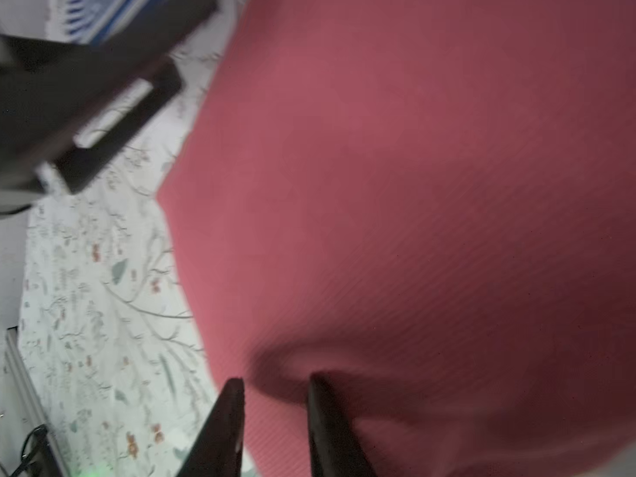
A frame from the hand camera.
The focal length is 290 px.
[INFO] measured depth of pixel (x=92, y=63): 5.8 cm
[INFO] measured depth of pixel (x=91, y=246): 26.1 cm
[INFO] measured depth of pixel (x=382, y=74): 8.2 cm
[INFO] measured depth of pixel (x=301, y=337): 9.9 cm
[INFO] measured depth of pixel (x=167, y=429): 20.0 cm
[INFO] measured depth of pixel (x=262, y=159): 10.4 cm
